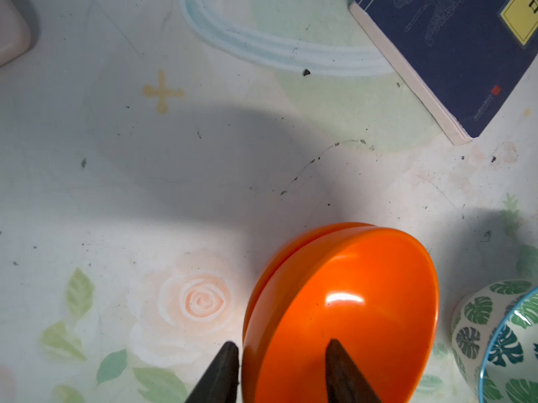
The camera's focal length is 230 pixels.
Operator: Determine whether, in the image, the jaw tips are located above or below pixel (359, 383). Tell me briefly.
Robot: The jaw tips appear above pixel (359, 383) in the image.
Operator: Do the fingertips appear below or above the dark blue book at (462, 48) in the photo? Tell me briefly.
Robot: The fingertips appear below the dark blue book at (462, 48) in the photo.
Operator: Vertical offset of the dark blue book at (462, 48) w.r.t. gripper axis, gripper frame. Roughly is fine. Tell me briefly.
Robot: 4 inches up in the wrist view.
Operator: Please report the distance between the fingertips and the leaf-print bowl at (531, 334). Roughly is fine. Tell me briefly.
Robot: 10 inches.
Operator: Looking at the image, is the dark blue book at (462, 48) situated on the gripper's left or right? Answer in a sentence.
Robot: The answer is right.
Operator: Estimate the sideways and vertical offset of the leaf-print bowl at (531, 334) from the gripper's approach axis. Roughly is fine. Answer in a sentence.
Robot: You'd move 9 inches right and 4 inches down.
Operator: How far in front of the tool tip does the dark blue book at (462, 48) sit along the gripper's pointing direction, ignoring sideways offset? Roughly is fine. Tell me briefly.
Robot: Estimated 5 inches.
